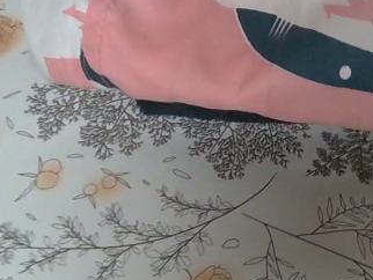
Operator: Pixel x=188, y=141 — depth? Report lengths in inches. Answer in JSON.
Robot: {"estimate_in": 8.3}
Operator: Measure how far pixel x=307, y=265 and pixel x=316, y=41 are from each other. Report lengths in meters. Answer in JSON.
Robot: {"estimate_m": 0.087}
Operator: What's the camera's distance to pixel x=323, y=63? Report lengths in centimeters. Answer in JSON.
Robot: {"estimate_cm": 13.7}
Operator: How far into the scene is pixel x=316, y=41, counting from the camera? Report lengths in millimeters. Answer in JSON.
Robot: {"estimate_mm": 139}
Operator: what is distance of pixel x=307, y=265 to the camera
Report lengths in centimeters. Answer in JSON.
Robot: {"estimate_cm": 17.2}
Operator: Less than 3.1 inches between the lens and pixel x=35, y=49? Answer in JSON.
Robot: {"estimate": false}
